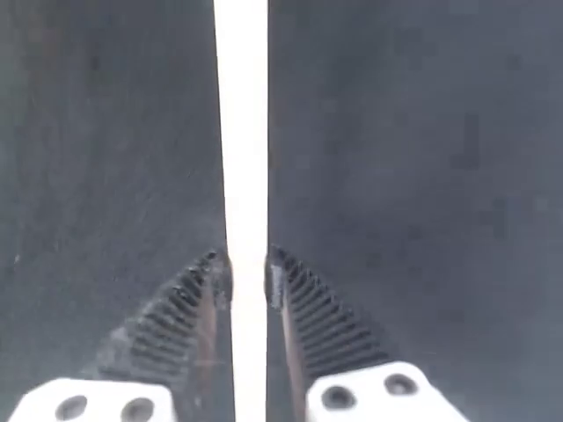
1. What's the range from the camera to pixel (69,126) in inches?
Its depth is about 6.8 inches.
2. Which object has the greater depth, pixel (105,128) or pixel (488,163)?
Pixel (488,163) is further.
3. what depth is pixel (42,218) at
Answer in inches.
The camera is 6.9 inches from pixel (42,218).
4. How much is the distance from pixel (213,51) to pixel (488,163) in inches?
Roughly 6.2 inches in a straight line.
